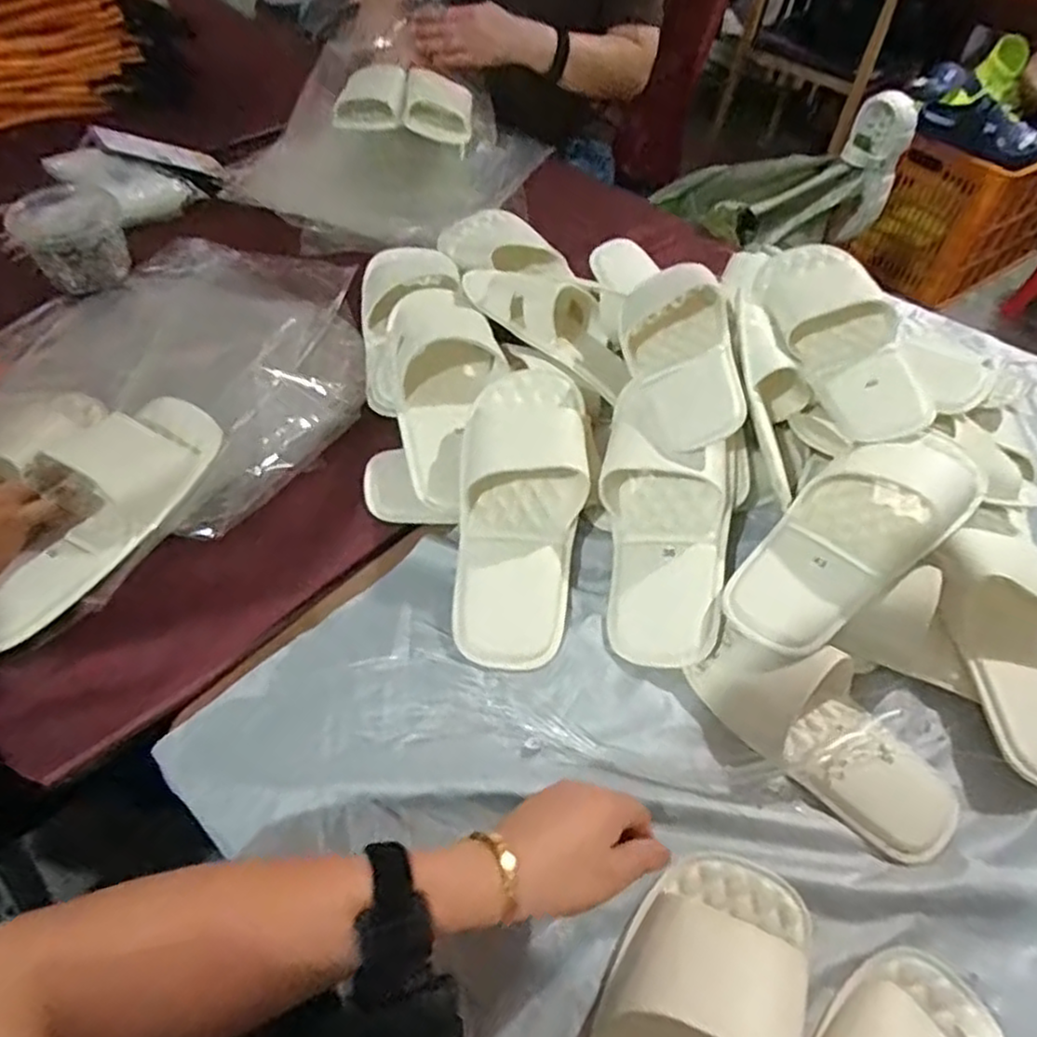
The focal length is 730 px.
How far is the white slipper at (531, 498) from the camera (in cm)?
62.3
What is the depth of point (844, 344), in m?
0.639
